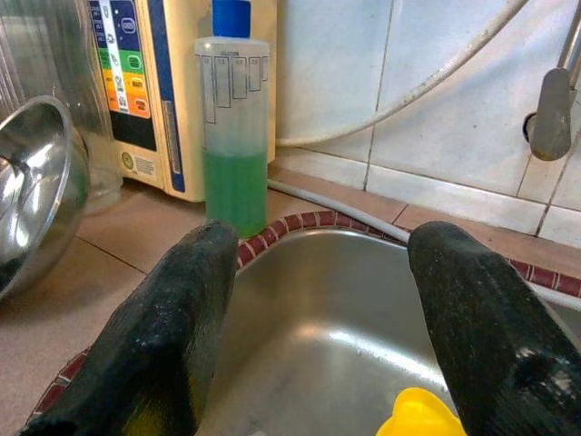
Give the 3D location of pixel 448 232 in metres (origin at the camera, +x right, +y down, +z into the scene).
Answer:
(0.040, 0.005, 0.089)

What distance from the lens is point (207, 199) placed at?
34.5 cm

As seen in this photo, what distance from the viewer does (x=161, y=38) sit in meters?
0.30

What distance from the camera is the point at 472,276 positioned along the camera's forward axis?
7.0 cm

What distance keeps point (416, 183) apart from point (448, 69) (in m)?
0.13

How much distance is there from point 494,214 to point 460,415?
369mm

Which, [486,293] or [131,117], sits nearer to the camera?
[486,293]

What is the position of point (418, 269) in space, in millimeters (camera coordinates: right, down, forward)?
(35, 15, 96)

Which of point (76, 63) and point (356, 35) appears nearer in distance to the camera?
point (76, 63)

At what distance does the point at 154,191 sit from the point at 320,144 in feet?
0.69

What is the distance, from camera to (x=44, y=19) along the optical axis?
30.7cm

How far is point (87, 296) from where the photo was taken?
267mm

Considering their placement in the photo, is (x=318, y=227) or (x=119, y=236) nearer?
(x=119, y=236)

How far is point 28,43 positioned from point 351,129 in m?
0.32

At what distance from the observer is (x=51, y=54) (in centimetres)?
32.0

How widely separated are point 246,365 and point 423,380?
0.627ft

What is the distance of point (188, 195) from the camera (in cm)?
36.4

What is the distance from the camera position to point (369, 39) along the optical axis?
0.39 meters

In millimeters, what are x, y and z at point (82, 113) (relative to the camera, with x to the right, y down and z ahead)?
(-201, -98, 354)

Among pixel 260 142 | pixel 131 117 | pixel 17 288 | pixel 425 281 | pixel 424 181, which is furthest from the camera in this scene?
pixel 424 181

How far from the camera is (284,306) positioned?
401mm

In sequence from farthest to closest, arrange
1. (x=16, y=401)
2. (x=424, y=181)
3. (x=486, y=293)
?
1. (x=424, y=181)
2. (x=16, y=401)
3. (x=486, y=293)

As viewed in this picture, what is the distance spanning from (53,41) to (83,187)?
170 millimetres
